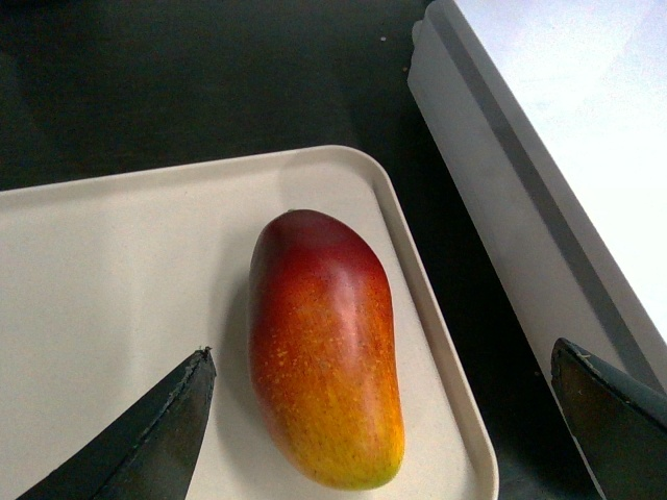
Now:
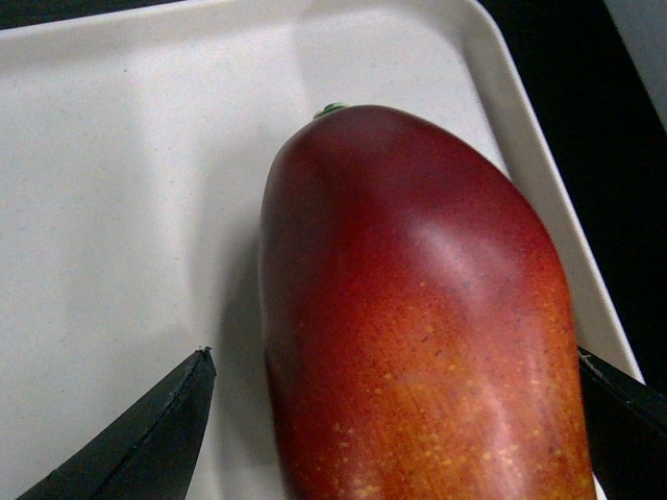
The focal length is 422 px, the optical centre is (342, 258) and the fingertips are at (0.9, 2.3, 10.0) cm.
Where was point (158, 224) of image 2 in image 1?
[195, 271]
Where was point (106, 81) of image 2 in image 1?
[175, 197]
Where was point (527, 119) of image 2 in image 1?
[400, 219]
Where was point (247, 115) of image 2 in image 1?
[249, 215]
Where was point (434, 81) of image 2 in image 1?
[355, 201]
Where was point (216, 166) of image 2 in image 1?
[229, 241]
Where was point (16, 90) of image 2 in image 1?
[127, 200]
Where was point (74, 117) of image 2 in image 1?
[156, 215]
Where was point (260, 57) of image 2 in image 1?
[258, 187]
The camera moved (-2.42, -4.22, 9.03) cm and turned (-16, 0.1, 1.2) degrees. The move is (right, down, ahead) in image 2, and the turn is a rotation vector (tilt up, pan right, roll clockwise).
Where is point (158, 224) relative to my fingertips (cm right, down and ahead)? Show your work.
In image 1: (195, 271)
Lens distortion: small
With the camera's turn undone = (195, 271) rotated by (16, -0.1, -1.2) degrees = (189, 154)
Shift in y = 154 − 224 = -70 px
Pixels from centre = 154 − 258 = -104 px
Depth = (focal length × move down − pixels from centre × move ahead) ÷ shift = (422 × (-4.22) − (-104) × 9.03) ÷ (-70) = (-1780.84 − (-939.12)) ÷ (-70) = -841.72 ÷ (-70) = 12.0 cm
Right of the camera = (x − centre x) × depth ÷ focal length = (158 − 342) × 12.0 ÷ 422 = -5.2 cm
Down from the camera = (y − centre y) × depth ÷ focal length = (224 − 258) × 12.0 ÷ 422 = -1.0 cm
From the fingertips = (right, down, depth) − fingertips = (-5.2, -1.0, 12.0) − (0.9, 2.3, 10.0) = (-6.1, -3.3, 2.0) cm
Between the fingers? no
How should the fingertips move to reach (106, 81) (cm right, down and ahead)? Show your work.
In image 1: (175, 197)
Lens distortion: small
With the camera's turn undone = (175, 197) rotated by (16, -0.1, -1.2) degrees = (157, 72)
Shift in x = 157 − 106 = 51 px
Pixels from centre = 157 − 342 = -185 px
Depth = (focal length × move right − pixels from centre × move ahead) ÷ shift = (422 × (-2.42) − (-185) × 9.03) ÷ 51 = (-1021.24 − (-1670.55)) ÷ 51 = 649.31 ÷ 51 = 12.7 cm
Right of the camera = (x − centre x) × depth ÷ focal length = (106 − 342) × 12.7 ÷ 422 = -7.1 cm
Down from the camera = (y − centre y) × depth ÷ focal length = (81 − 258) × 12.7 ÷ 422 = -5.3 cm
From the fingertips = (right, down, depth) − fingertips = (-7.1, -5.3, 12.7) − (0.9, 2.3, 10.0) = (-8.0, -7.6, 2.7) cm
Between the fingers? no
